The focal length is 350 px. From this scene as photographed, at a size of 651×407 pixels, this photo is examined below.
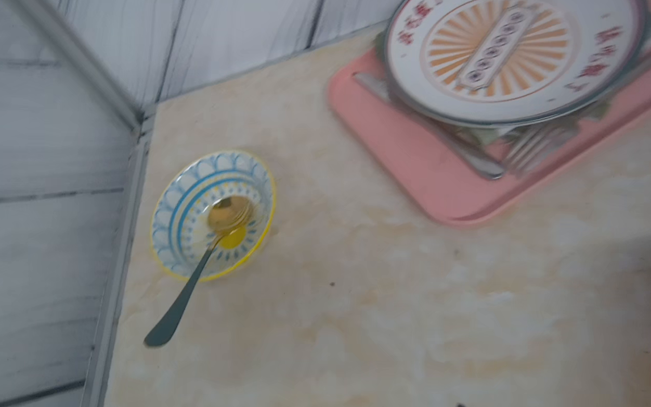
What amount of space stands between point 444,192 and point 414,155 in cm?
4.2

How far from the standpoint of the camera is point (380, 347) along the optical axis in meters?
0.256

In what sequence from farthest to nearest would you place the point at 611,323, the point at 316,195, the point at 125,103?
the point at 125,103, the point at 316,195, the point at 611,323

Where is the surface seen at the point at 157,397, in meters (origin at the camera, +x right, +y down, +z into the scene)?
(-0.139, 0.151, 0.263)

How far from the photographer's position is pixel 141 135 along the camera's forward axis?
45.4 centimetres

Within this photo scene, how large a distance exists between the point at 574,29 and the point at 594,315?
0.704 feet

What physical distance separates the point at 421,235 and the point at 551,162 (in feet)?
0.343

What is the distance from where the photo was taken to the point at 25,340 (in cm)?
29.4

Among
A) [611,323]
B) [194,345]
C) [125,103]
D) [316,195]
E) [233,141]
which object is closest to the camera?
[611,323]

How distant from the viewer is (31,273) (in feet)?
1.033

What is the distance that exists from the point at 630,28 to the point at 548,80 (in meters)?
0.058

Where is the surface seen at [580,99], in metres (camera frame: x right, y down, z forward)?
(0.179, -0.070, 0.290)

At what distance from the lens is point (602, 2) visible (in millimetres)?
324

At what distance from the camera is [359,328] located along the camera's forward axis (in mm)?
265

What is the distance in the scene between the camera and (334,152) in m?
0.347

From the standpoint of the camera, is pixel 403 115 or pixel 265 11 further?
pixel 265 11

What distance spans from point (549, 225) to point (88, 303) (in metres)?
0.456

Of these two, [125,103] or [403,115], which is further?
[125,103]

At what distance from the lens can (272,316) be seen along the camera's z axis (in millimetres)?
279

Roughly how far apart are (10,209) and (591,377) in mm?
492

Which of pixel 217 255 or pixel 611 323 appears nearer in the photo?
pixel 611 323

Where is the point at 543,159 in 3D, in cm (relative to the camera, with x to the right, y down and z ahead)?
(15.9, -3.0, 29.5)

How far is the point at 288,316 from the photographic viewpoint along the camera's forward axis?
27.7 centimetres
